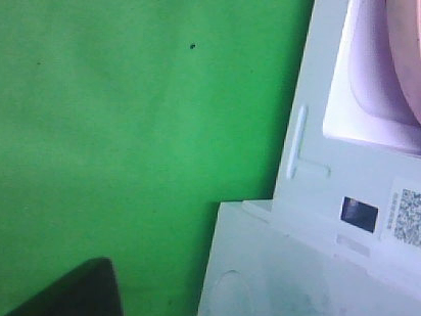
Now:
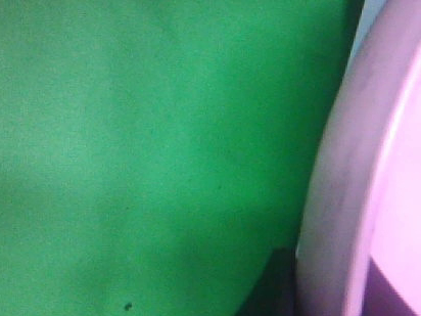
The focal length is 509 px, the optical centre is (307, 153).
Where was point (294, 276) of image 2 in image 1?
on the gripper
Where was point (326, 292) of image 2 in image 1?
moved
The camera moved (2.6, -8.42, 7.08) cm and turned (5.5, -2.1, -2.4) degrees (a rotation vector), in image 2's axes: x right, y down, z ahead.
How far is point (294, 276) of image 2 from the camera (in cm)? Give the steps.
Same point in image 1: it moves with the camera, so can't triangulate
Depth ≈ 10.0 cm
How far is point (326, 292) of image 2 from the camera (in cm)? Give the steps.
Same point in image 1: it moved, so can't triangulate
Depth ≈ 8.6 cm
